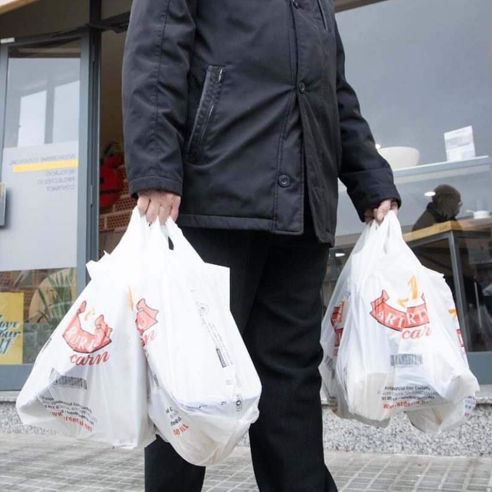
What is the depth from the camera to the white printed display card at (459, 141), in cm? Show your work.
Edges: (458, 128), (462, 161)
True size across the view ~ 20.2 cm
Size in the image = sqrt((462 - 458)**2 + (161 - 128)**2) = 33 px
Focal length ~ 640 px
Distance = focal length * true size / size in the image = 640 * 20.2 / 33 = 391.8 cm
